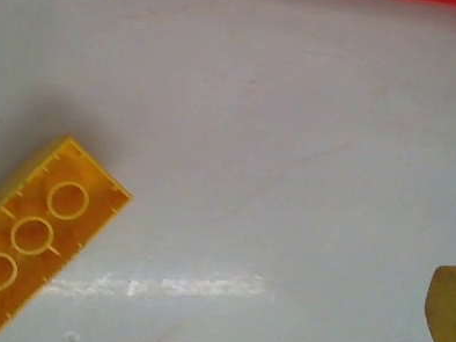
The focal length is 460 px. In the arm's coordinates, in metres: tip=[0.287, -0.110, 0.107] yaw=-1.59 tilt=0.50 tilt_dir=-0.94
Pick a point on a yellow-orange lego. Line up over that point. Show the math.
Yellow-orange lego: at (58, 201)
Going straight down, the gripper lands at: (120, 197)
Gap right in the image ≈ -0.020 m
Gap up in the image ≈ 0.001 m
Image right, in the arm's axes = (cos(yaw), sin(yaw)) = (cos(-1.59), sin(-1.59)) = (-0.019, -1.000)
Image up, in the arm's axes = (-sin(yaw), cos(yaw)) = (1.000, -0.019)
Move = gap right × image right + gap up × image up = -0.020 × (-0.019, -1.000) + 0.001 × (1.000, -0.019) = (0.001, 0.020) m
New position = tip + move = (0.287, -0.110) + (0.001, 0.020) = (0.288, -0.090) m
Length of the move = √(0.001² + 0.020²) = 0.02002 m
Lined up before moving (within 0.02 m)? 0.02002 ≥ 0.02, so no
